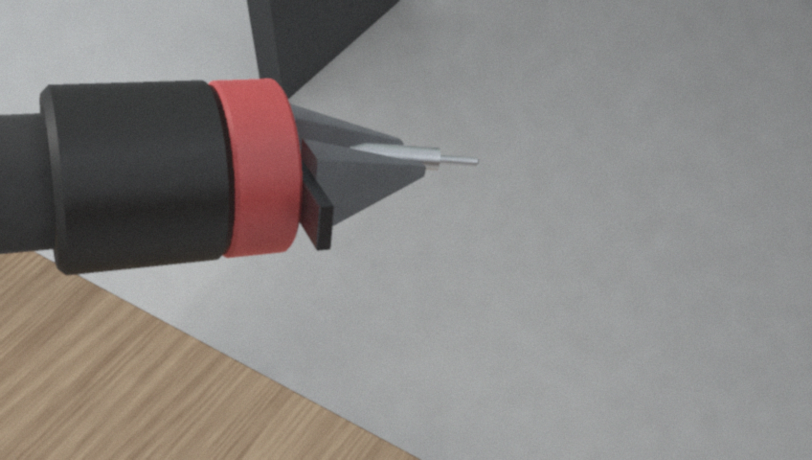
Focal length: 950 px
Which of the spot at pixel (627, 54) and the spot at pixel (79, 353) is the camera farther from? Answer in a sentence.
The spot at pixel (627, 54) is further.
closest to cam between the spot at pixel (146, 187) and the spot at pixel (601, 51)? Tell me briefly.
Closer: the spot at pixel (146, 187)
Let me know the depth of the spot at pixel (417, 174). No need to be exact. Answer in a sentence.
The depth is 41 cm.
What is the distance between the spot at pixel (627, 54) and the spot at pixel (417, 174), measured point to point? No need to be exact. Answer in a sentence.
I'd say 236 cm.
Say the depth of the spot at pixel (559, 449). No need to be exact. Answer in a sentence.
The camera is 177 cm from the spot at pixel (559, 449).
